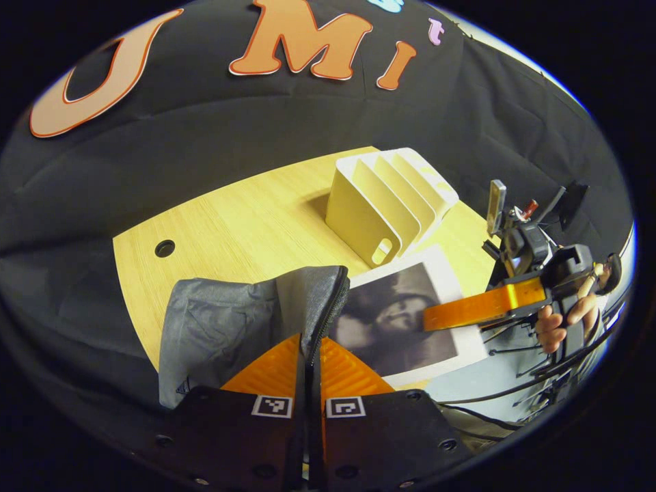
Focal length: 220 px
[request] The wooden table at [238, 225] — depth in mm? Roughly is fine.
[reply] 521 millimeters.
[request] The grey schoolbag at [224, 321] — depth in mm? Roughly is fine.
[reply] 320 millimeters.
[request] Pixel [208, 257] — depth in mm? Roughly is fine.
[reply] 440 millimeters.
